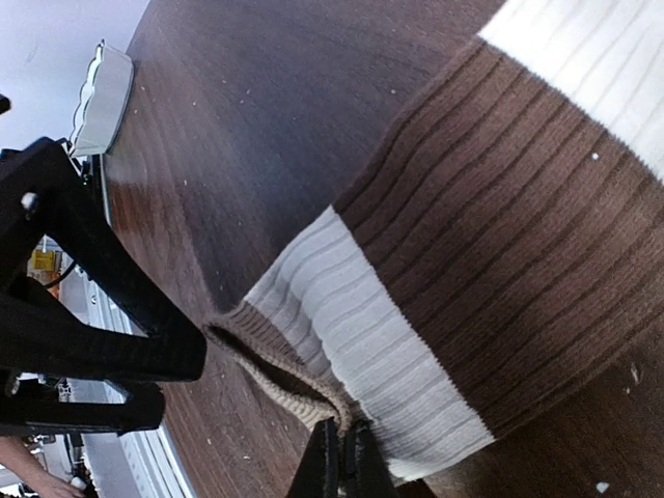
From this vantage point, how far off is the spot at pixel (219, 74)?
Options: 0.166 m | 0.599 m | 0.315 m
0.166 m

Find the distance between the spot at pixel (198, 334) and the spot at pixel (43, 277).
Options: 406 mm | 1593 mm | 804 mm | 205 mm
804 mm

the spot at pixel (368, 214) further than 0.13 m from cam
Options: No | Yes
No

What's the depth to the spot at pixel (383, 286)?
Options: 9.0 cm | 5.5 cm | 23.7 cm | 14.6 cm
9.0 cm

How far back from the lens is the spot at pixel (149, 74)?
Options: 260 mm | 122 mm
260 mm

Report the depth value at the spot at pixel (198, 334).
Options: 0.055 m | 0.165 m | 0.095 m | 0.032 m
0.095 m

